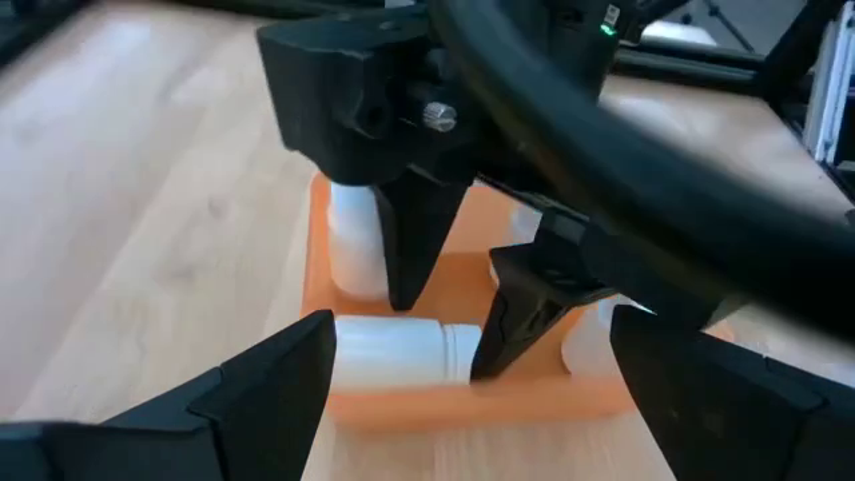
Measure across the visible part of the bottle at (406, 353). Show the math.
True size ≈ 3.3 cm
Edge pixels: (406, 317), (406, 386)
Size in pixels = 386 - 317 = 69 px
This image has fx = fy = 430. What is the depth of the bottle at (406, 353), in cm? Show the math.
Distance = focal length × true size / size in pixels = 430 × 3.3 / 69 = 20.6 cm
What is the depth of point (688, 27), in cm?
58.0
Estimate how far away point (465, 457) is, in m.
0.205
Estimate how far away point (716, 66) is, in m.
0.491
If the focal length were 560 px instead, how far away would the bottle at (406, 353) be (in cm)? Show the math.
Distance = focal length × true size / size in pixels = 560 × 3.3 / 69 = 26.8 cm
